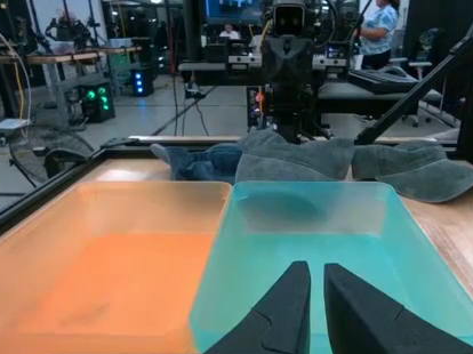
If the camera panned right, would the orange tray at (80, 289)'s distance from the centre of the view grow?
yes

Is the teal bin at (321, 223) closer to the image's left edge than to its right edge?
no

